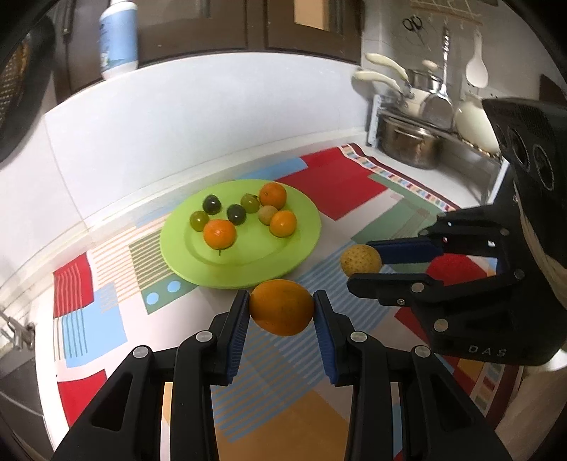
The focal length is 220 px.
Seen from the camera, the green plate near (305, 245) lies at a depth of 0.255 meters.
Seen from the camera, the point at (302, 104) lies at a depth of 0.385 meters.
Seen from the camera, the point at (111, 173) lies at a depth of 0.237 meters.
